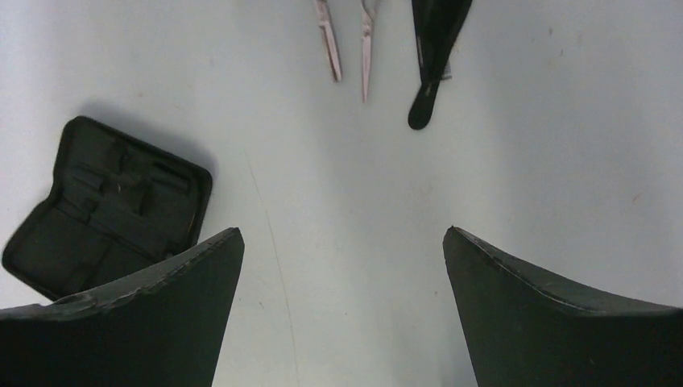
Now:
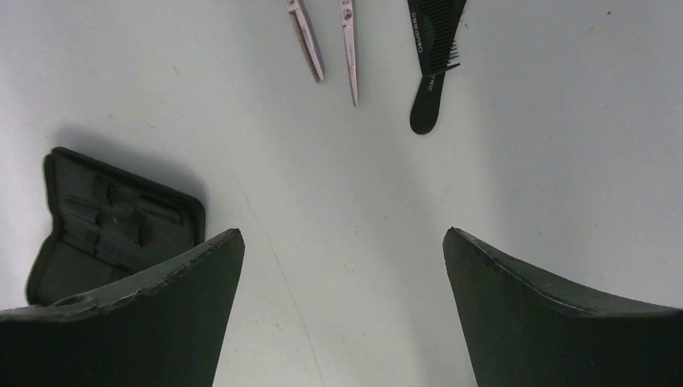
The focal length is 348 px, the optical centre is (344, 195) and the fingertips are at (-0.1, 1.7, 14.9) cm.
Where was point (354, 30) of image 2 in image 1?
[371, 44]
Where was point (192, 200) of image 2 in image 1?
[202, 171]
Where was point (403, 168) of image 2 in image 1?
[399, 157]
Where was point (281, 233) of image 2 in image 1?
[281, 210]
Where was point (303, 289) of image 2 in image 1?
[293, 267]
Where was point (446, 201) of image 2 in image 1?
[434, 189]
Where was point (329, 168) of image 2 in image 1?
[335, 154]
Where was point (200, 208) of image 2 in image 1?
[208, 180]
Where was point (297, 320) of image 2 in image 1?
[282, 298]
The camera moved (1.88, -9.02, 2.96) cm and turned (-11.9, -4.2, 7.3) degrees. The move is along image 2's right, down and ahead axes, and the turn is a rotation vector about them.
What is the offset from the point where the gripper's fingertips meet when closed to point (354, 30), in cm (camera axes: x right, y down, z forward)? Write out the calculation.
Match in image 1: (371, 44)
Lens distortion: small
Corrected for the turn = (371, 44) rotated by (11.9, 4.2, -7.3) degrees = (375, -58)
Shift in y = -58 - 30 = -88 px
Pixels from centre = -58 - 195 = -253 px
Depth = (focal length * move down - pixels from centre * move ahead) / shift = (348 * (-9.02) - (-253) * 2.96) / (-88) = (-3138.96 - (-748.88)) / (-88) = -2390.08 / (-88) = 27.2 cm
Right of the camera = (x - centre x) * depth / focal length = (354 - 344) * 27.2 / 348 = 0.8 cm
Down from the camera = (y - centre y) * depth / focal length = (30 - 195) * 27.2 / 348 = -12.9 cm
From the fingertips = (right, down, depth) - fingertips = (0.8, -12.9, 27.2) - (-0.1, 1.7, 14.9) = (0.9, -14.6, 12.3) cm
Between the fingers? no
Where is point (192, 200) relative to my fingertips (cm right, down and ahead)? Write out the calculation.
Match in image 1: (202, 171)
Lens distortion: small
Corrected for the turn = (202, 171) rotated by (11.9, 4.2, -7.3) degrees = (221, 115)
Shift in y = 115 - 200 = -85 px
Pixels from centre = 115 - 195 = -80 px
Depth = (focal length * move down - pixels from centre * move ahead) / shift = (348 * (-9.02) - (-80) * 2.96) / (-85) = (-3138.96 - (-236.8)) / (-85) = -2902.16 / (-85) = 34.1 cm
Right of the camera = (x - centre x) * depth / focal length = (192 - 344) * 34.1 / 348 = -14.9 cm
Down from the camera = (y - centre y) * depth / focal length = (200 - 195) * 34.1 / 348 = 0.5 cm
From the fingertips = (right, down, depth) - fingertips = (-14.9, 0.5, 34.1) - (-0.1, 1.7, 14.9) = (-14.8, -1.2, 19.2) cm
Between the fingers? no
